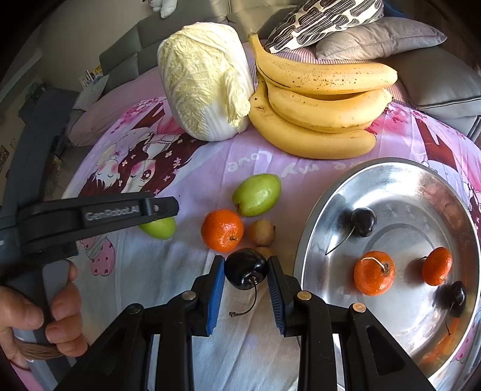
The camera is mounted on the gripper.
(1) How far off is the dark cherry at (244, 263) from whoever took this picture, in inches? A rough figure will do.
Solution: 4 in
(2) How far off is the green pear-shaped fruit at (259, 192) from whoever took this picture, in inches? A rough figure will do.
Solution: 6 in
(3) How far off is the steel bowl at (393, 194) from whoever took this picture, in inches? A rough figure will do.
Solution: 6 in
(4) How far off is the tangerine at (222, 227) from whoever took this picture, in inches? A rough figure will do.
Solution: 6 in
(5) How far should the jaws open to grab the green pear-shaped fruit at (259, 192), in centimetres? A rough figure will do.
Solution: 5 cm
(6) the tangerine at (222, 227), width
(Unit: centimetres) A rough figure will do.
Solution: 4 cm
